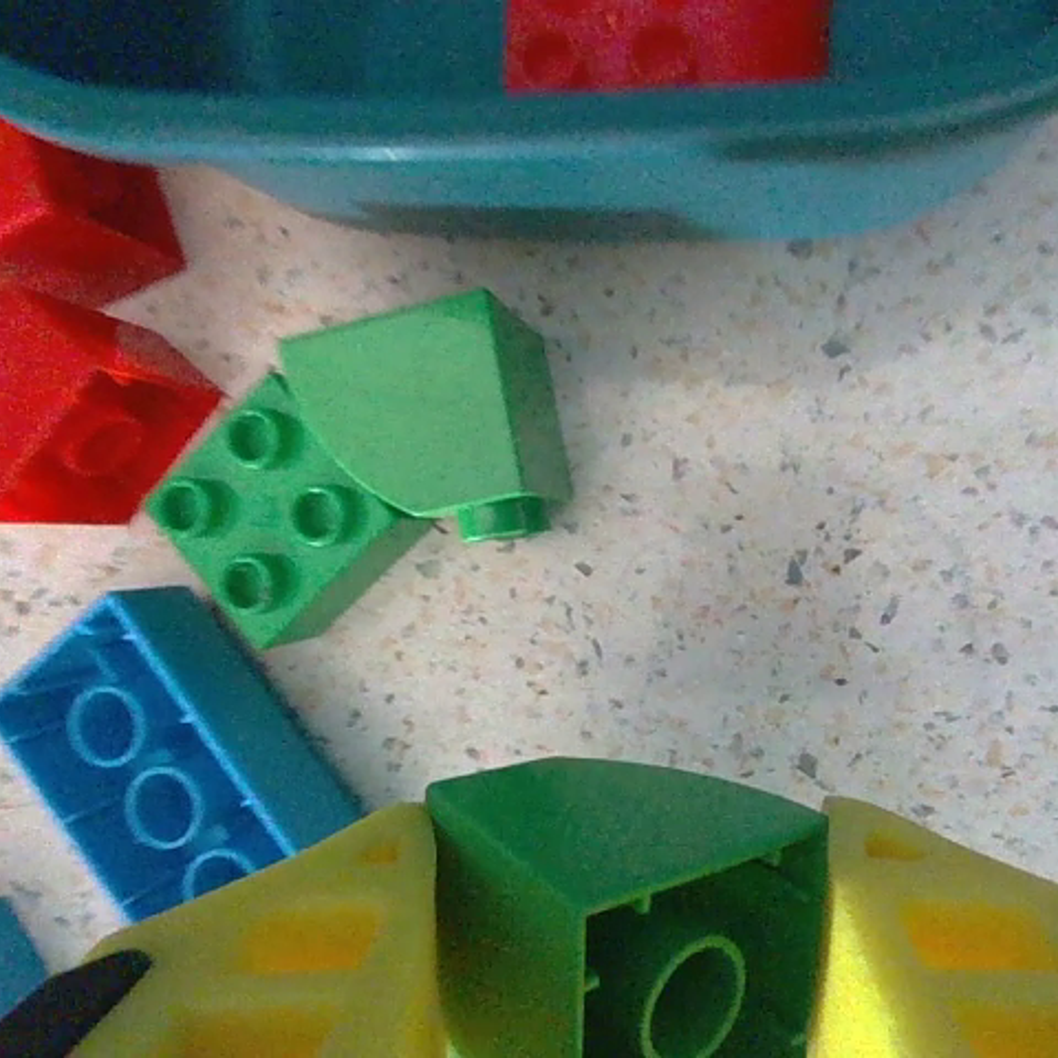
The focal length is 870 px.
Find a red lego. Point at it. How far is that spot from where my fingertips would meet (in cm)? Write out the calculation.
Where the fingertips would meet: pixel (633, 858), depth ≈ 9.3 cm
Red lego: pixel (662, 40), depth ≈ 12.0 cm
Ahead = object depth − fingertip depth = 12.0 − 9.3 = 2.7 cm
Right of the fingertips ≈ 0.4 cm
Down from the fingertips ≈ -10.4 cm
Straight-line distance = √(ahead² + right² + down²) = √(2.7² + 0.4² + (-10.4)²) = 10.8 cm
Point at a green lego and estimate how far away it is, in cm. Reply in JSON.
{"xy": [576, 862], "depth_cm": 7.4}
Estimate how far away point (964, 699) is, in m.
0.14
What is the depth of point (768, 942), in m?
0.08
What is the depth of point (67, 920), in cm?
16.3
